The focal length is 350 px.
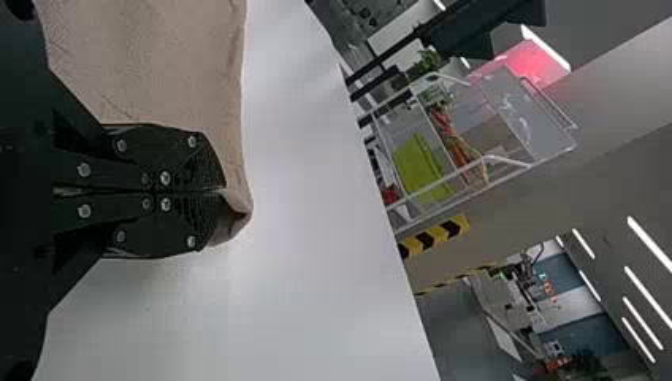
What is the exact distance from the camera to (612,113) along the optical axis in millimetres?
2009

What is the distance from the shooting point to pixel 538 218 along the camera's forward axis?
2.316 meters

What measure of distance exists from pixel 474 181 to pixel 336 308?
5.080 ft

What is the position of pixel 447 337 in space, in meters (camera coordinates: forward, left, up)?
(3.561, -1.107, -1.540)

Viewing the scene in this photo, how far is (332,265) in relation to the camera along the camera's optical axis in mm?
393

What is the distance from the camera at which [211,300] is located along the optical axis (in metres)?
0.230

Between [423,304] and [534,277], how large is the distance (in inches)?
343.27

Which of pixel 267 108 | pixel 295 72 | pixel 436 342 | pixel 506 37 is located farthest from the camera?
pixel 506 37

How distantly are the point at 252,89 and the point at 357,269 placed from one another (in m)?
0.271

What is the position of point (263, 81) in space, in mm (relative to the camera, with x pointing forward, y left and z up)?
(495, 111, 154)

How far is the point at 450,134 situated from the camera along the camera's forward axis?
1.824 metres

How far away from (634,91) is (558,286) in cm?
1019.1

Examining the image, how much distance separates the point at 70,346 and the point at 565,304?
12786 mm

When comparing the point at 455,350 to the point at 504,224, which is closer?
the point at 504,224

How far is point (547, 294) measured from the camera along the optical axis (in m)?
10.371

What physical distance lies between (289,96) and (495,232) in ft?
7.204

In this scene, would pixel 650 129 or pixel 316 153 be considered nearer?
pixel 316 153

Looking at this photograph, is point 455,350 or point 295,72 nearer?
point 295,72

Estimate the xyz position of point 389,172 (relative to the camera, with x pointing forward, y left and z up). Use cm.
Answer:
(232.7, -32.3, 11.4)

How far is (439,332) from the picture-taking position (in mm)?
3401

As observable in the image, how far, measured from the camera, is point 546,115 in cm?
177.5

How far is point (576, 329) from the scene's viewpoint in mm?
10525

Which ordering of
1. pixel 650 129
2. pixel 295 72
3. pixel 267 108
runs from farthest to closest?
pixel 650 129
pixel 295 72
pixel 267 108
